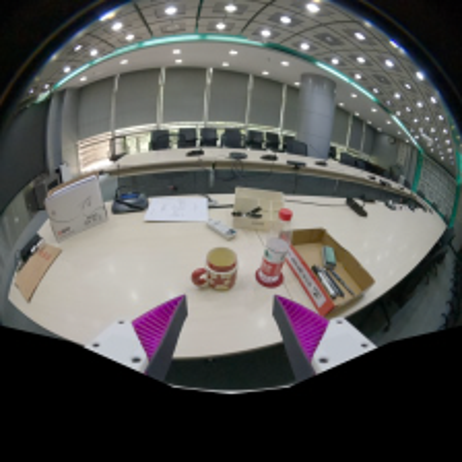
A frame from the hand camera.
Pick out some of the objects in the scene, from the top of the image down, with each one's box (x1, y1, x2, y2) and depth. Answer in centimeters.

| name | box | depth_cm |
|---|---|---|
| beige box | [233, 188, 285, 231] | 77.0 |
| white paper sheet | [144, 196, 208, 223] | 82.0 |
| clear plastic bottle | [256, 208, 293, 287] | 41.6 |
| white remote control | [206, 219, 237, 239] | 69.2 |
| open cardboard box | [289, 229, 375, 316] | 69.1 |
| red and white box | [287, 245, 334, 316] | 41.8 |
| red and beige mug | [192, 248, 237, 291] | 44.1 |

